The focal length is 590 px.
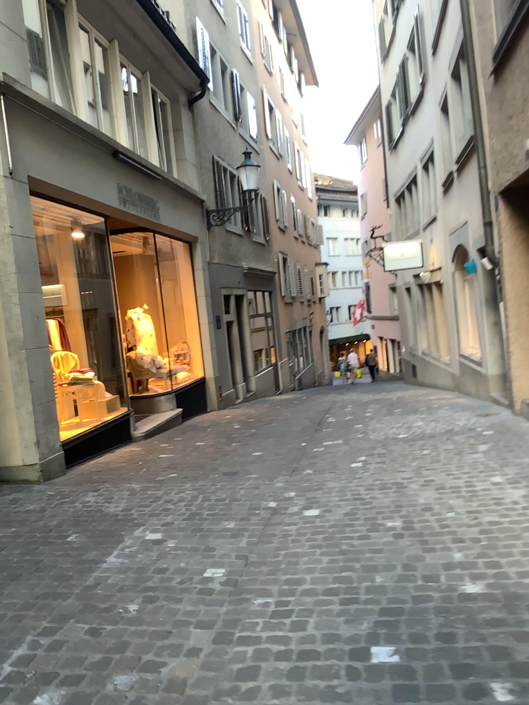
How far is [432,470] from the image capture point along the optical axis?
4.62 m

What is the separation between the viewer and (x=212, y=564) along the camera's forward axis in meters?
3.24

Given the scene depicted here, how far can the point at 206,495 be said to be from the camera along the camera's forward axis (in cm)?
461

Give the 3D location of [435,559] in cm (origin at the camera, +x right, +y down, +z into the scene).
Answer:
(88, 110, 300)

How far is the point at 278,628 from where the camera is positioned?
2.49 meters

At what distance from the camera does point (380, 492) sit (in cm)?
425

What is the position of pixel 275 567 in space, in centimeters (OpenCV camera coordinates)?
(7, 119, 313)

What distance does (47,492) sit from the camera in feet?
16.0

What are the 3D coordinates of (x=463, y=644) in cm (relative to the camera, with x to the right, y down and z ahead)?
(75, 113, 221)

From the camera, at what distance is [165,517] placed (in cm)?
410

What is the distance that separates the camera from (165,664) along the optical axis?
2.31 metres

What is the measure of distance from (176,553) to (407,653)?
1.61 m

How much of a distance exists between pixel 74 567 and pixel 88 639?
834mm

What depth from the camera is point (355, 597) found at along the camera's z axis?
8.79ft
